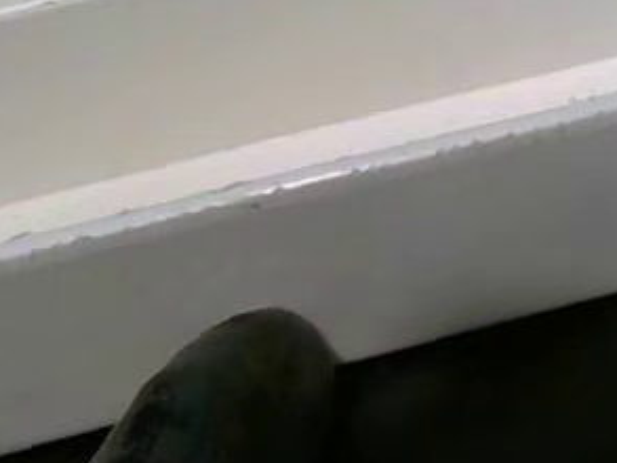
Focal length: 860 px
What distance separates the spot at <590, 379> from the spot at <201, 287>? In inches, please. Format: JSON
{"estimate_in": 1.9}
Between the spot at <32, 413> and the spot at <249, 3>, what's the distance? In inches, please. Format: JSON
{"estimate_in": 2.1}
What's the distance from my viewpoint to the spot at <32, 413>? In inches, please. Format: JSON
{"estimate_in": 4.1}
